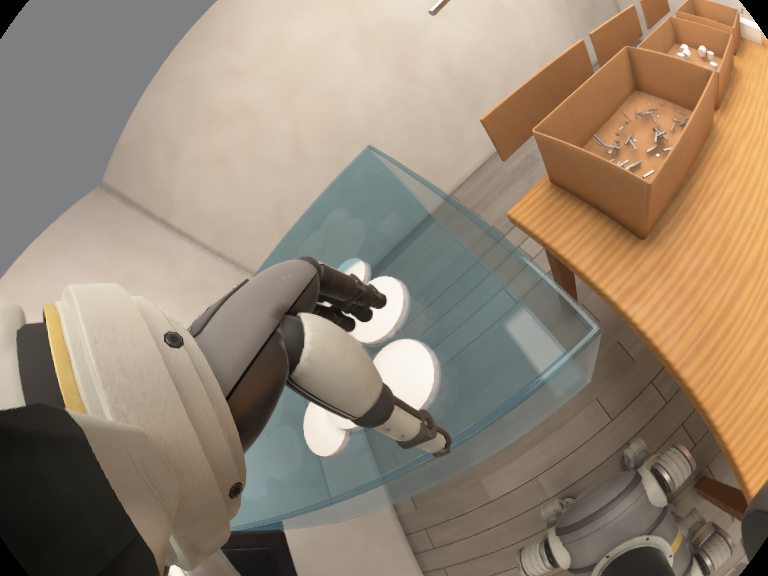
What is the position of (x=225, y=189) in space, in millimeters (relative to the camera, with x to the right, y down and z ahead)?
(-908, -565, 1331)

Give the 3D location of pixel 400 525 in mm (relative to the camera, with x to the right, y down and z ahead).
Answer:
(84, 1212, 1038)

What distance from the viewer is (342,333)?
8.3 centimetres

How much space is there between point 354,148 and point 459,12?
3.756 feet

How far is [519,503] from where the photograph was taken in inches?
31.32

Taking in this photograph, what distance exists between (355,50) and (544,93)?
1.08 m

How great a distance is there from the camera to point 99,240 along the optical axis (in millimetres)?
796

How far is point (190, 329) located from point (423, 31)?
1.82 metres

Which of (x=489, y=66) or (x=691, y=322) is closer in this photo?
(x=691, y=322)

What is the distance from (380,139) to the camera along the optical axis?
4.836 feet

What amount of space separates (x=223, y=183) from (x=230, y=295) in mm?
1617

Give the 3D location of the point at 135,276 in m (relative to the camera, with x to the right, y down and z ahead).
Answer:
(-1.153, -0.053, 0.912)

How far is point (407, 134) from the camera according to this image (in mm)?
1502

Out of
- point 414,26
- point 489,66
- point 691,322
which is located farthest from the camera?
point 489,66

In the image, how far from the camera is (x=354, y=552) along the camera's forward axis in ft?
2.50

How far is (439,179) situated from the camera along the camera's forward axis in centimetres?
177.7

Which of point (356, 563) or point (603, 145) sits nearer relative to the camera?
point (603, 145)

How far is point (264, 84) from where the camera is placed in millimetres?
1053

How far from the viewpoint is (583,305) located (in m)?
1.00

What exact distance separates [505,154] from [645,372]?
0.99 metres

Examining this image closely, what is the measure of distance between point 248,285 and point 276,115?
1529 millimetres

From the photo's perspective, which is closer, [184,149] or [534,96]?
[534,96]

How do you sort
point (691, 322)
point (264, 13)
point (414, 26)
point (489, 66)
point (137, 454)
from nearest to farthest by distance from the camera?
point (137, 454) < point (691, 322) < point (264, 13) < point (414, 26) < point (489, 66)
